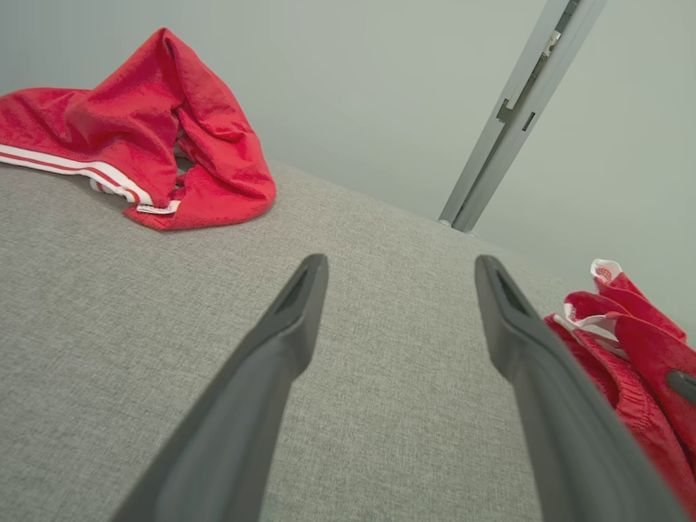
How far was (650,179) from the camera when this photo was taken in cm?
62.0

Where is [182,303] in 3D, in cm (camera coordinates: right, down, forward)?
(-10.0, 2.6, 23.5)

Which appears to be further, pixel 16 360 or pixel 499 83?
pixel 499 83

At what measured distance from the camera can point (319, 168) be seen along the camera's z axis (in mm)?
724

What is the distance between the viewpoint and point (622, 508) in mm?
47

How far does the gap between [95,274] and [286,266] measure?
11.7cm

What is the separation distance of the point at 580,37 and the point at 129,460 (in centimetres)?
73.9

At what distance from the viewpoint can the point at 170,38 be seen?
297 mm

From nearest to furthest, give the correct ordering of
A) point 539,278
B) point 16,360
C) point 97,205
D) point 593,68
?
point 16,360 < point 97,205 < point 539,278 < point 593,68

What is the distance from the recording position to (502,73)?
0.574m

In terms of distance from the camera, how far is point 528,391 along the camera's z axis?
0.228 ft

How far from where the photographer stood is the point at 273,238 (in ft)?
1.005

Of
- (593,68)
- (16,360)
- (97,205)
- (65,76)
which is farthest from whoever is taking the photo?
(65,76)

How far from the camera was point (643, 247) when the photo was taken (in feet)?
2.287

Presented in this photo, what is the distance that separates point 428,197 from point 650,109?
41.9cm

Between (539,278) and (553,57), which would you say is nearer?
(539,278)

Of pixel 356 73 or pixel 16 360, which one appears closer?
pixel 16 360

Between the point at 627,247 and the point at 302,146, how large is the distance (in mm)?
703

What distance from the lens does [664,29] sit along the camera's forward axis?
19.38 inches

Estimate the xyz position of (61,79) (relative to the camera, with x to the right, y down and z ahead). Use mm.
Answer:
(-532, -340, 704)

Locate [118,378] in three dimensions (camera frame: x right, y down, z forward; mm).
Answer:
(-113, 58, 193)

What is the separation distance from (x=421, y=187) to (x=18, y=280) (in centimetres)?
61.4

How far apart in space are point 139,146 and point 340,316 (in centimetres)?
20.7
